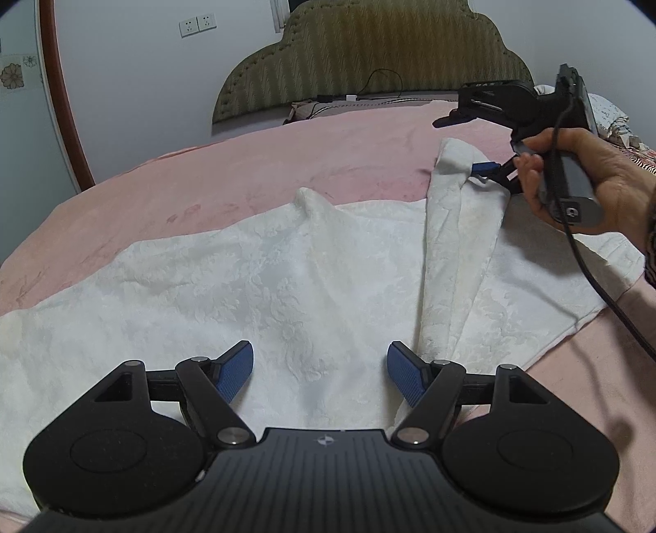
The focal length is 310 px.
Point [555, 463] is how far from the camera? In centimetres, please. Roughly is fine. 4 cm
Depth comparison between point [293, 381] and point [193, 160]: which is farther? Point [193, 160]
what's the real distance point [313, 185] to point [119, 204]
In centimetres, please. Roughly is fine. 35 cm
How far back from the lens is point [313, 185]? In centimetres, please. Roughly is fine. 38 cm
What distance is there between point [293, 381] and point [555, 463]? In centimetres, please. Roughly is fine. 13 cm
What is the distance between the camera and point [119, 204]? In centimetres, please. Roughly is fine. 43 cm
